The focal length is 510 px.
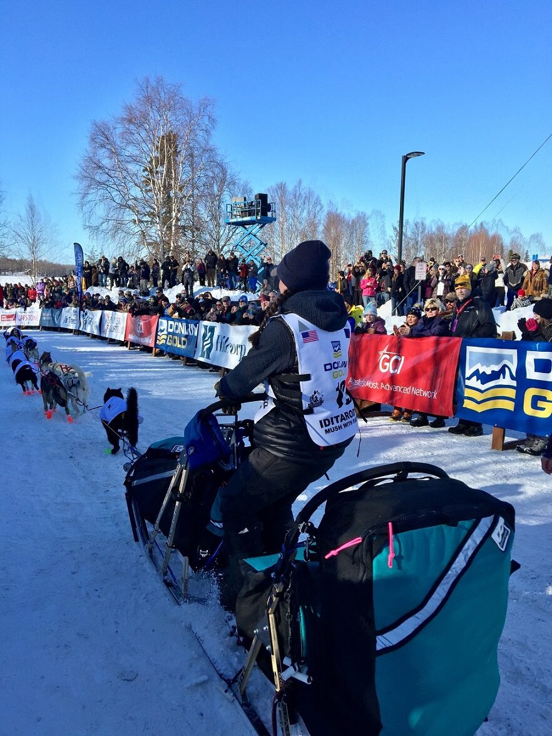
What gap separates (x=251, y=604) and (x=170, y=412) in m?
5.85

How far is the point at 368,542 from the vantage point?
1.50 metres

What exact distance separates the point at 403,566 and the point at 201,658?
1379 millimetres

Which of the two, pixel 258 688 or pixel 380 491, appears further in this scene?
pixel 258 688

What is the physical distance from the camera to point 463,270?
15930 mm

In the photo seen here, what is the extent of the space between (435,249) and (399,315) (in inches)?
1894

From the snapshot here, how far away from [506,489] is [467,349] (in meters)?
2.24

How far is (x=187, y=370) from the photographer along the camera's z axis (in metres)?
12.5

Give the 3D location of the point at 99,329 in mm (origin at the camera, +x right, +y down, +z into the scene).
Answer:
(-7232, -1574, 20844)

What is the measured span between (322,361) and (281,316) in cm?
25

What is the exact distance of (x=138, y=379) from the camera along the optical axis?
10961mm

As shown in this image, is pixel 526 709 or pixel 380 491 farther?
pixel 526 709

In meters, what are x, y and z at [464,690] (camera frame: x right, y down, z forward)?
(0.59, 1.00, 1.59)

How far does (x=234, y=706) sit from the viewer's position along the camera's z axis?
6.88 ft

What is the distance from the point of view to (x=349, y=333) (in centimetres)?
236

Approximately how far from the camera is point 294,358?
82.7 inches

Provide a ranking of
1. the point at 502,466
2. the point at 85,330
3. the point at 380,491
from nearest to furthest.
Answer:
the point at 380,491, the point at 502,466, the point at 85,330

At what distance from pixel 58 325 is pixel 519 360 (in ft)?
79.4

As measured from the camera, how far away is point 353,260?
5844 centimetres

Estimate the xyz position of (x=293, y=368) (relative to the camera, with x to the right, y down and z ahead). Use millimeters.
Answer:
(72, 1, 2125)

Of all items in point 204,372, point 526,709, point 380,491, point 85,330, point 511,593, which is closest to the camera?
point 380,491

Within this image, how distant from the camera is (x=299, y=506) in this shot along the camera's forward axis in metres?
4.18

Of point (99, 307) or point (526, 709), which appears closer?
point (526, 709)
